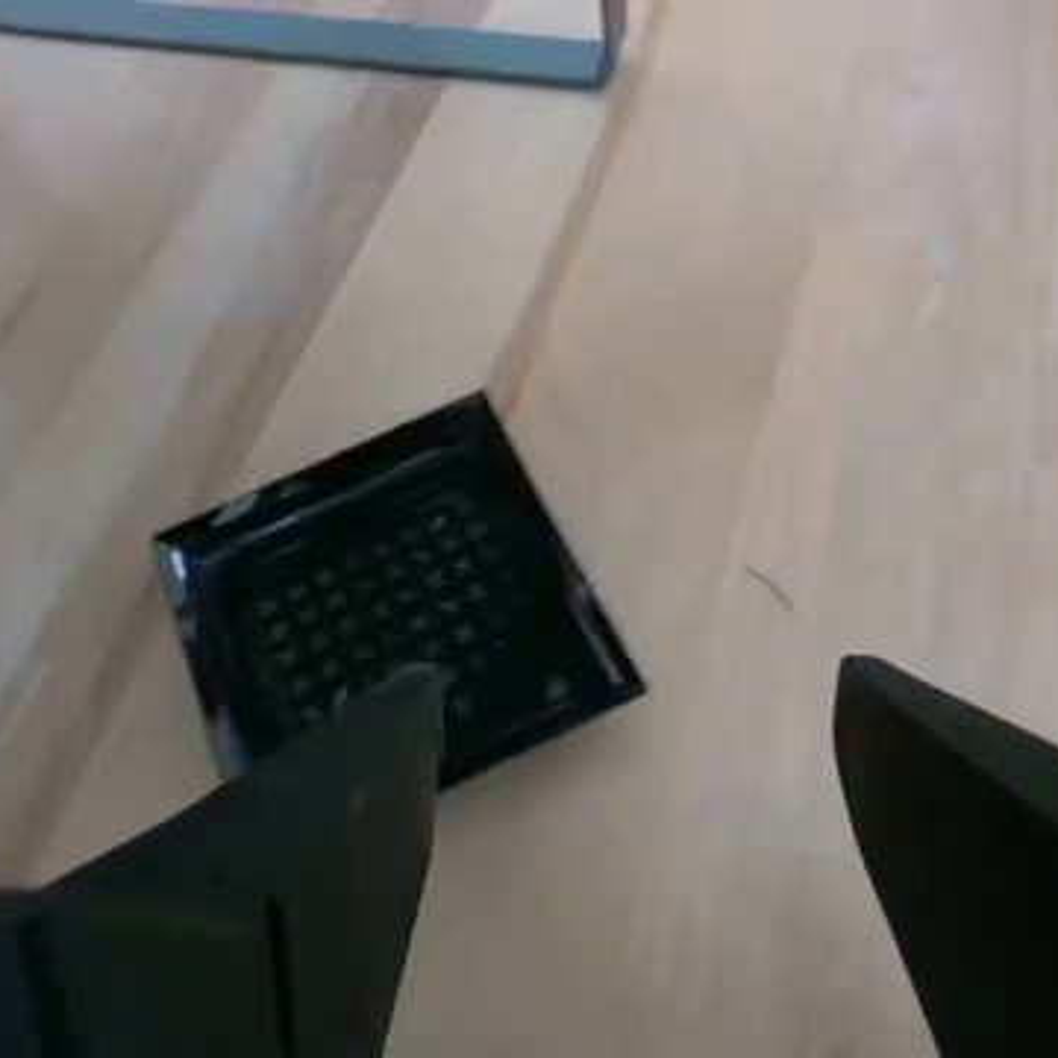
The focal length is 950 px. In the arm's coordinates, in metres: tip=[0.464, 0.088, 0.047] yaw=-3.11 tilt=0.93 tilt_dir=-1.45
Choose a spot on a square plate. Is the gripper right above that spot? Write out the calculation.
Square plate: pixel (395, 615)
Where the gripper would land: (644, 811)
Offset right in the picture ~ -0.039 m
Offset up in the picture ~ 0.031 m
Picture right, in the arm's axes = (cos(yaw), sin(yaw)) = (cos(-3.11), sin(-3.11)) = (-1.000, -0.032)
Picture up, in the arm's axes = (-sin(yaw), cos(yaw)) = (0.032, -1.000)
Move = offset right * picture right + offset up * picture up = -0.039 * (-1.000, -0.032) + 0.031 * (0.032, -1.000) = (0.040, -0.030) m
Target = tip + move = (0.464, 0.088) + (0.040, -0.030) = (0.504, 0.058) m
Distance to move = sqrt(0.040**2 + (-0.030)**2) = 0.050 m
Lined up (within 0.02 m)? 0.050 >= 0.02, so no
